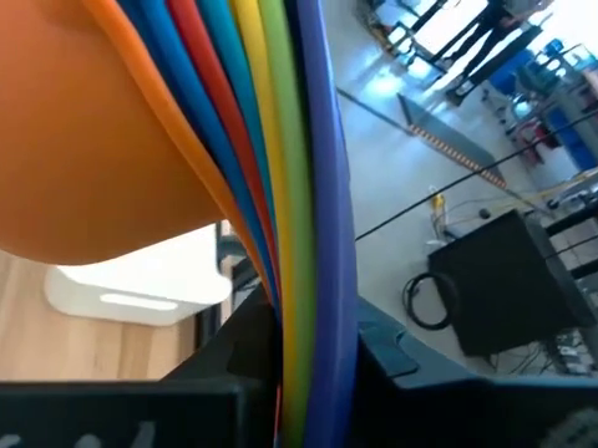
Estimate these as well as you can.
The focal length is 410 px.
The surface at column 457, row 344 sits 2.18 m from the camera.
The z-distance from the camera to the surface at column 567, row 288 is 1.92 m.
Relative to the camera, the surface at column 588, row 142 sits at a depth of 4.40 m.
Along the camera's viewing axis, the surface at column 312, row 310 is 0.06 m out.
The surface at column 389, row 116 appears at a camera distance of 3.31 m.
